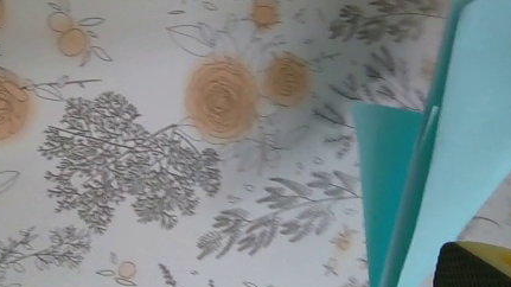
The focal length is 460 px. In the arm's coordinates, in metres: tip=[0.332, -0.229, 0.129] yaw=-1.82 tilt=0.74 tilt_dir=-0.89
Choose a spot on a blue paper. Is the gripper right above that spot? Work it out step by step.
Blue paper: pixel (492, 107)
Where the gripper would land: (78, 207)
Error right in the image ≈ 0.124 m
Error up in the image ≈ 0.037 m
Image right, in the arm's axes = (cos(yaw), sin(yaw)) = (cos(-1.82), sin(-1.82)) = (-0.247, -0.969)
Image up, in the arm's axes = (-sin(yaw), cos(yaw)) = (0.969, -0.247)
Move = error right × image right + error up × image up = 0.124 × (-0.247, -0.969) + 0.037 × (0.969, -0.247) = (0.005, -0.129) m
Target = tip + move = (0.332, -0.229) + (0.005, -0.129) = (0.337, -0.358) m
Distance to move = √(0.005² + (-0.129)²) = 0.129 m
Lined up (within 0.02 m)? 0.129 ≥ 0.02, so no
